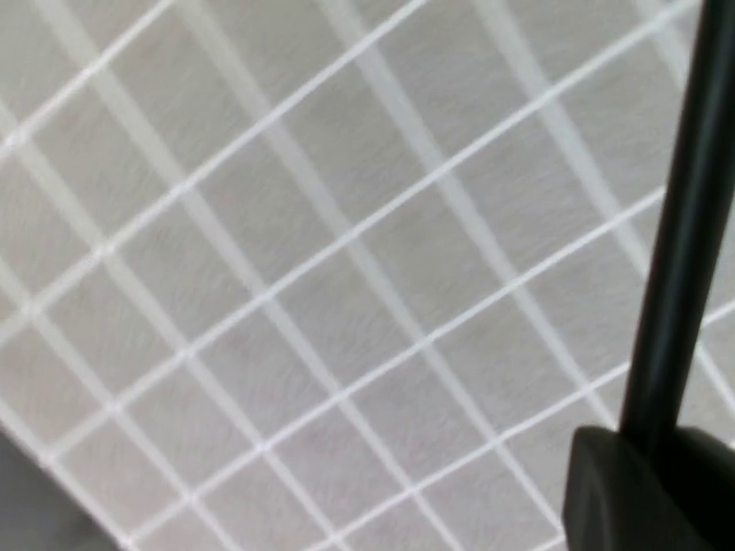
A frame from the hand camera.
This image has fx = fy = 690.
What's the distance from my viewpoint to pixel (x=258, y=242)? Give it in m.
=> 0.274 meters
please estimate depth for pixel (x=55, y=344)
Give it in m.
=> 0.294 meters
Find the distance between pixel (x=430, y=254) and the camera. Give it in m.
=> 0.271 meters
